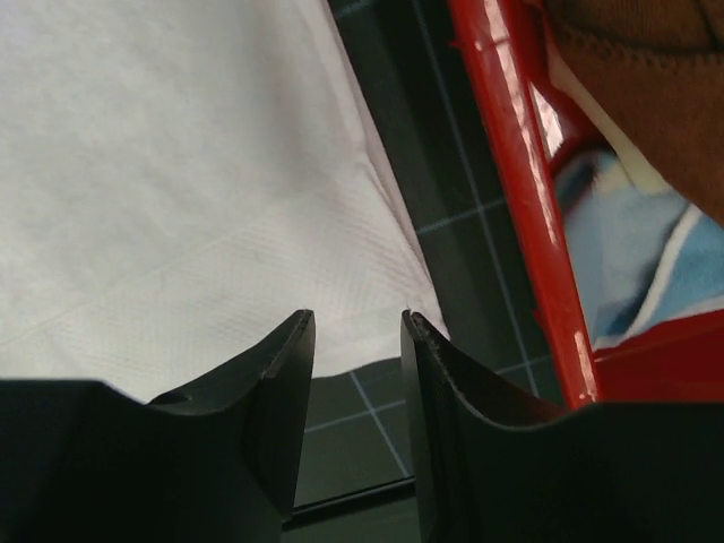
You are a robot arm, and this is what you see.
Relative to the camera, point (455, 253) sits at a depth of 242 mm.
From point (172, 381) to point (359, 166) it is 171 mm.
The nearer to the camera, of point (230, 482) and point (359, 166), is point (230, 482).
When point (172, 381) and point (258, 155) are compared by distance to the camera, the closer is point (258, 155).
